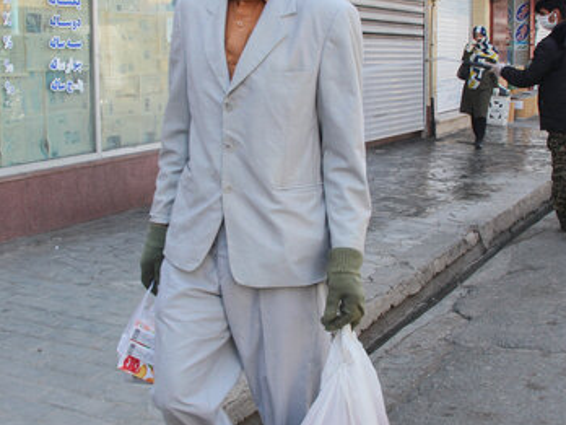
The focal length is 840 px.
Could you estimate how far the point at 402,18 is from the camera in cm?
1387

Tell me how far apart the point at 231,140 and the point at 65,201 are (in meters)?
4.90

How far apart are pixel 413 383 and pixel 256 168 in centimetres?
236

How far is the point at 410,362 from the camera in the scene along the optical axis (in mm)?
4704

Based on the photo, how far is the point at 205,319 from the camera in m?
2.46

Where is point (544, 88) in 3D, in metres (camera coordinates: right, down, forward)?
(2.29, -1.09, 7.42)

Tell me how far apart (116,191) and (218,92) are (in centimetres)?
530

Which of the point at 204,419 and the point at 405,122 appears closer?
the point at 204,419

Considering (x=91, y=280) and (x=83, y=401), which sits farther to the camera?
(x=91, y=280)

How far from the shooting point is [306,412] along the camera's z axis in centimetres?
251

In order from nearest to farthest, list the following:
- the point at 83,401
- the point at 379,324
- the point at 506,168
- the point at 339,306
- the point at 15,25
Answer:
the point at 339,306, the point at 83,401, the point at 379,324, the point at 15,25, the point at 506,168

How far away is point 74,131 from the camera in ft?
23.7

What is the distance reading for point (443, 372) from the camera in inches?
178

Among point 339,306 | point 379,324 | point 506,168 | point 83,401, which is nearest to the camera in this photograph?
point 339,306

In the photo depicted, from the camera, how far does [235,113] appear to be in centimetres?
240

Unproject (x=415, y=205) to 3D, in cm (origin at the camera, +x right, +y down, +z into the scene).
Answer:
(133, -7, 847)

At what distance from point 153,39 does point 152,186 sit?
4.74 feet

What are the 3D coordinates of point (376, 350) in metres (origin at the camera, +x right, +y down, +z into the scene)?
(0.54, 0.80, 4.91)

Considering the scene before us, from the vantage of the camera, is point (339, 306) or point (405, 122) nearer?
point (339, 306)

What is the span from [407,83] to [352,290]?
40.4 ft

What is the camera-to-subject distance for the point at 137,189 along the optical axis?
7828mm

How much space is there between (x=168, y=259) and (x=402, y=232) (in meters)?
4.88

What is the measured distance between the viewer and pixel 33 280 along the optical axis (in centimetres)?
562
